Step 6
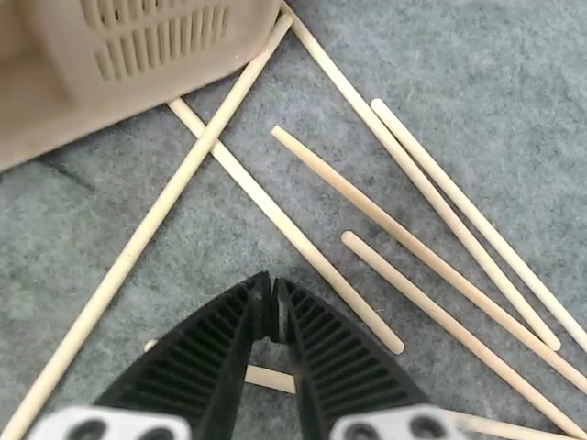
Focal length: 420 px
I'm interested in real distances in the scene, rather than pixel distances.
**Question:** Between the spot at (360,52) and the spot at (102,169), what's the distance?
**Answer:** 0.121 metres

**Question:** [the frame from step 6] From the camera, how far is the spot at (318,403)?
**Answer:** 0.081 metres

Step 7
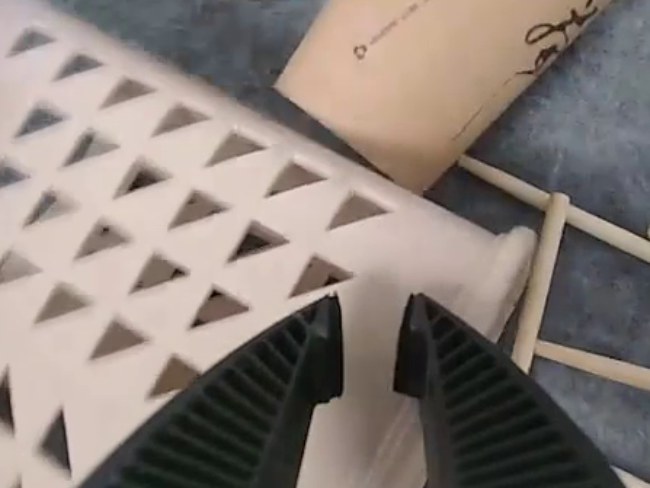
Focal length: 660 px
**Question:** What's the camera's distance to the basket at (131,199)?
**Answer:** 0.177 metres

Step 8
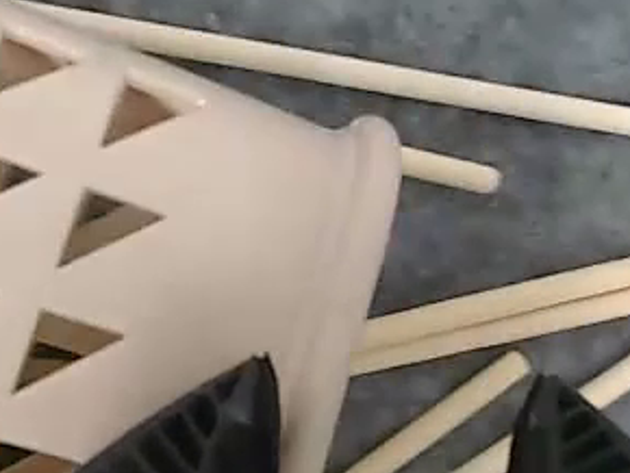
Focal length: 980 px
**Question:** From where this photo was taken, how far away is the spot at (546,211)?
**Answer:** 0.183 metres

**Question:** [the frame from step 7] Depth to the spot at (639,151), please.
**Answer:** 0.182 metres

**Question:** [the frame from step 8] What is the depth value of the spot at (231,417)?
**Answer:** 0.118 metres

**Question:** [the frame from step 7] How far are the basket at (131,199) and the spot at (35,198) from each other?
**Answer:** 0.028 metres

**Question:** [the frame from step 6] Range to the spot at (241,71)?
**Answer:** 0.172 metres

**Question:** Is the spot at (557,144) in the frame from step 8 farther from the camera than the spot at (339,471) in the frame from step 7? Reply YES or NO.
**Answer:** YES

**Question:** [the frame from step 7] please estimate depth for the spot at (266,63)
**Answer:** 0.224 metres

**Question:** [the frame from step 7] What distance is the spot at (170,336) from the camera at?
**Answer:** 0.164 metres

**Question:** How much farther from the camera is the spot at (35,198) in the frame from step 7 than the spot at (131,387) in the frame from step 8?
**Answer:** 0.037 metres

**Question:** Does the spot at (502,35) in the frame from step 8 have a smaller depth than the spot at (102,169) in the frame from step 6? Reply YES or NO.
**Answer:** NO

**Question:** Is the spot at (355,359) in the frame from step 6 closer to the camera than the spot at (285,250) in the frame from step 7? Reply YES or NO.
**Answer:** YES

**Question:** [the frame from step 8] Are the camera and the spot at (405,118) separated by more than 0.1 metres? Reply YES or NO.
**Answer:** YES

